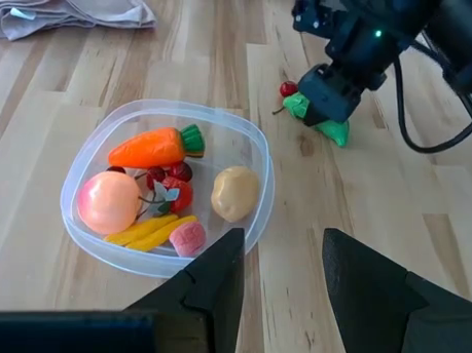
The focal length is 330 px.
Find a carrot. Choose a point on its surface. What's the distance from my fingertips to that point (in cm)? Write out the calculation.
Where the fingertips would meet: pixel (290, 246), depth ~ 11.0 cm
Carrot: pixel (159, 148), depth ~ 31.8 cm
Forward = object depth - fingertip depth = 31.8 - 11.0 = 20.8 cm
Right of the fingertips ~ -10.6 cm
Down from the fingertips ~ -5.7 cm
Total distance = sqrt(forward**2 + right**2 + down**2) = sqrt(20.8**2 + (-10.6)**2 + (-5.7)**2) = 24.0 cm
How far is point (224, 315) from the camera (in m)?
0.071
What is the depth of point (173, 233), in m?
0.286
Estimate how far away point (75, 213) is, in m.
0.307
